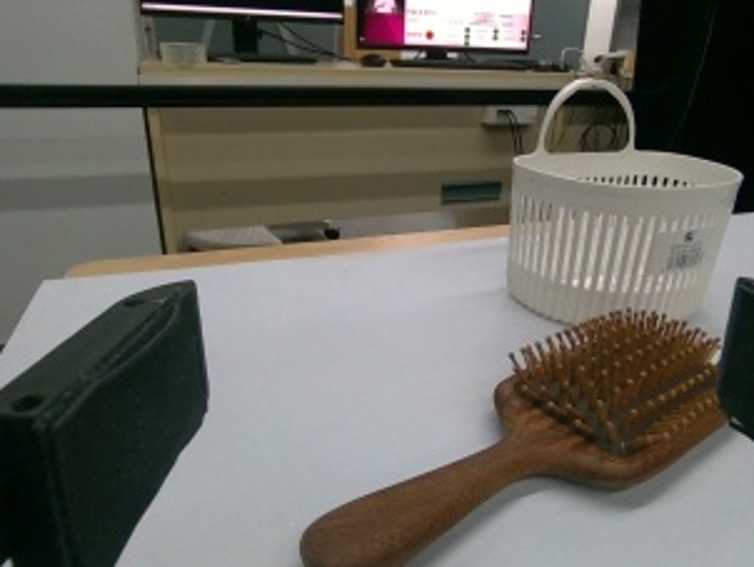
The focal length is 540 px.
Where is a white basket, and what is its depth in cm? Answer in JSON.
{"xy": [620, 213], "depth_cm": 33.0}
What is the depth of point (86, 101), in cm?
96.6
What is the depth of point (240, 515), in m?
0.212
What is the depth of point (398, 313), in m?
0.380
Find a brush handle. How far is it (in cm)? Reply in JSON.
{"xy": [380, 528], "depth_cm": 19.0}
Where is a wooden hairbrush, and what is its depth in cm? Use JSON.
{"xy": [605, 400], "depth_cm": 24.7}
